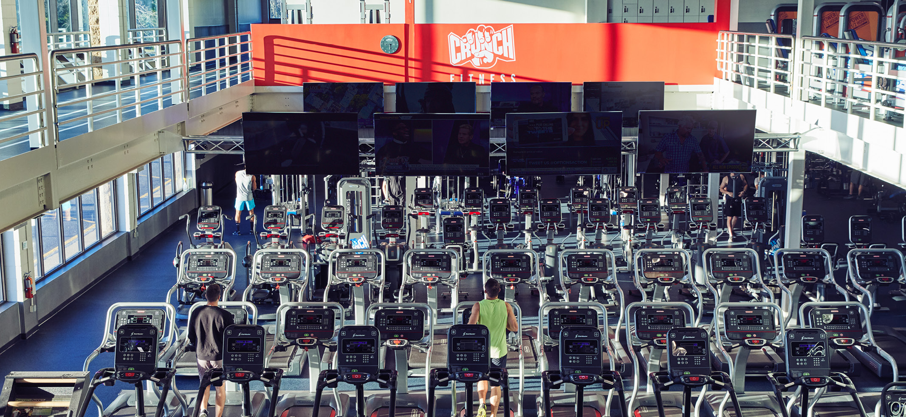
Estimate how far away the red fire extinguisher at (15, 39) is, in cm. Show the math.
Opposite edges: (14, 26), (15, 53)
Actual span: about 36.0 cm
Apparent span = sqrt((15 - 14)^2 + (53 - 26)^2) = 27 px
Focal length: about 810 px
Depth = focal length * actual span / apparent span = 810 * 36.0 / 27 = 1080.0 cm
